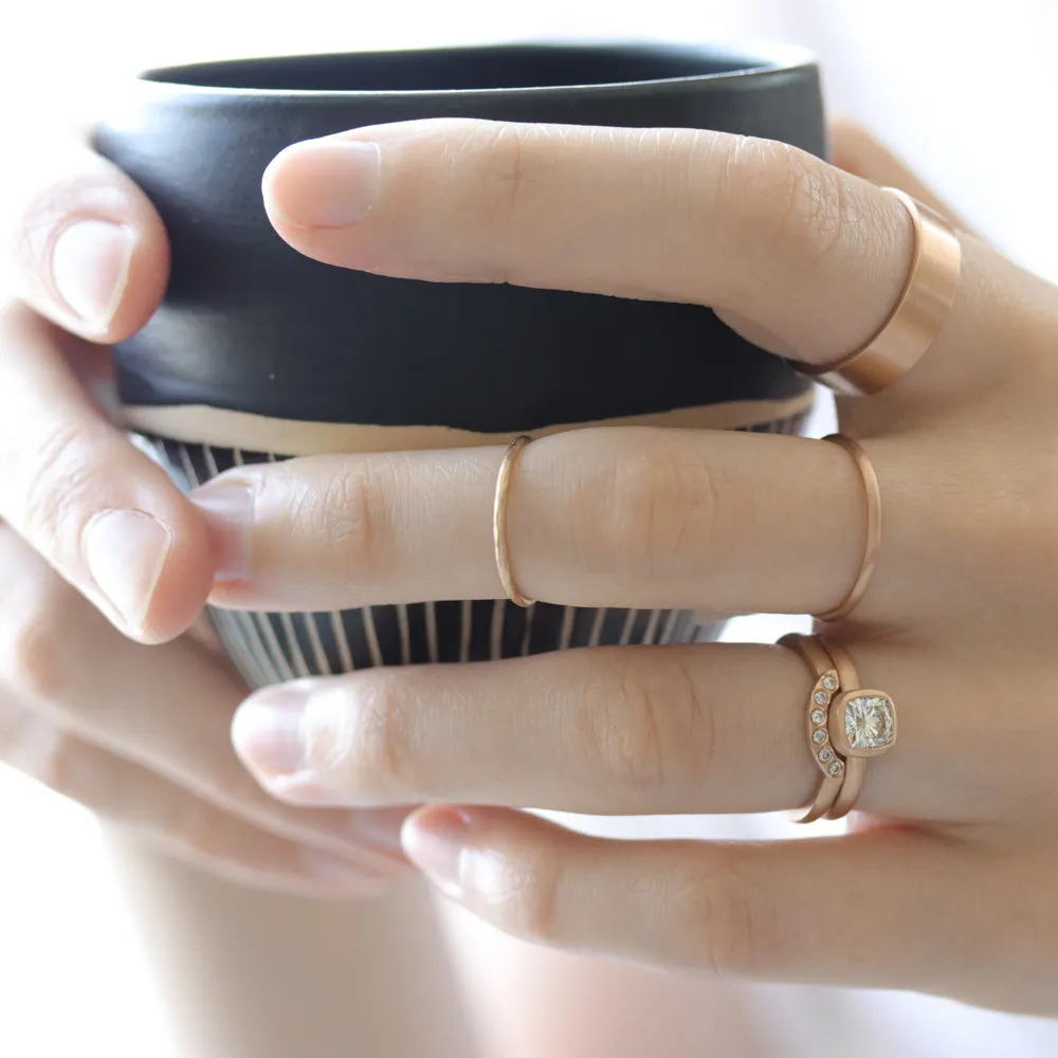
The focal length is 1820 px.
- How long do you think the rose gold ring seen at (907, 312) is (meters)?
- I make the rose gold ring seen at (907, 312) about 0.021 meters.
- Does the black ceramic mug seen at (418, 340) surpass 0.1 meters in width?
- no
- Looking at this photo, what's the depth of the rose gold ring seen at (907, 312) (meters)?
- 0.196 meters from the camera.
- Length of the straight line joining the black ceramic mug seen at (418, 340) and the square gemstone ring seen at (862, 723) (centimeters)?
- Around 6.6 centimeters.
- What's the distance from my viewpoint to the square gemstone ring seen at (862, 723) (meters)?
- Roughly 0.203 meters.
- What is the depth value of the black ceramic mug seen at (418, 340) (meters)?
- It's about 0.186 meters away.
